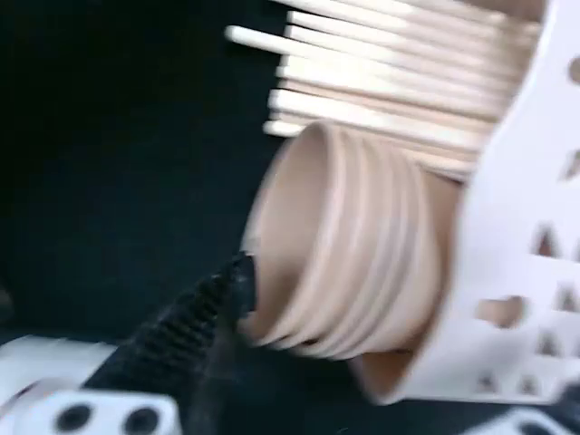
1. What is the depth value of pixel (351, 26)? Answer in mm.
~163 millimetres.
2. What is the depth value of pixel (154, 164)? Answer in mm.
~170 millimetres.
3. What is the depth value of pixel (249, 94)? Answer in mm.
~167 millimetres.
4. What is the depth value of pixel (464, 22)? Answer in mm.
~169 millimetres.
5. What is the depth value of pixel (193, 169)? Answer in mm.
~172 millimetres.
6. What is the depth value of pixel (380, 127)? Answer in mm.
~174 millimetres.
